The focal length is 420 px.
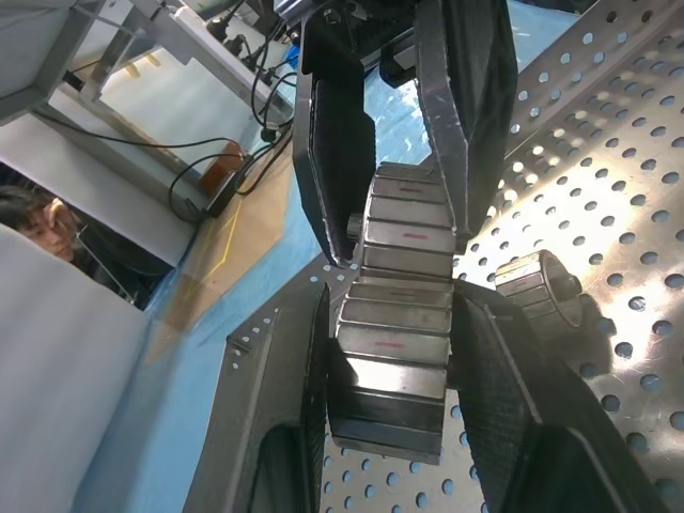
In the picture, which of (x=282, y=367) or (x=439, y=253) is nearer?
(x=282, y=367)

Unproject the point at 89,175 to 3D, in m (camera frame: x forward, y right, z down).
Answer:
(0.875, -0.537, -0.171)

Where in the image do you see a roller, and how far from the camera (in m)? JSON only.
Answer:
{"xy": [398, 320], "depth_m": 0.083}

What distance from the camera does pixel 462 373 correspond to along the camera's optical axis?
0.277 ft

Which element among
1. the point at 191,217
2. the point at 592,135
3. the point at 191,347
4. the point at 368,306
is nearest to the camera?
the point at 368,306

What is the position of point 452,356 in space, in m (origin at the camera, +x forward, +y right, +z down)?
(0.091, 0.024, 0.022)

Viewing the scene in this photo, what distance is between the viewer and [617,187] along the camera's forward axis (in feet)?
0.652

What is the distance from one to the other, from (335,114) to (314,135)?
15 millimetres

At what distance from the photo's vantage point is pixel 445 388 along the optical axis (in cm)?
7.6

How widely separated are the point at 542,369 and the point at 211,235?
87.4 cm

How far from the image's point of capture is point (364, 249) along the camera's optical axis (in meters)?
0.094

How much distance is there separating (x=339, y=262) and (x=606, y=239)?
139mm

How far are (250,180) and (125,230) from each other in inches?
11.16

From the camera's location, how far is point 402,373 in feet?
0.252

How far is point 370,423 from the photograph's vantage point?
7.7 cm

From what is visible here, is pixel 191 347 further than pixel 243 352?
Yes

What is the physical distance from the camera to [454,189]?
9.7 cm

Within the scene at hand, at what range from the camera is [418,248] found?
92 millimetres
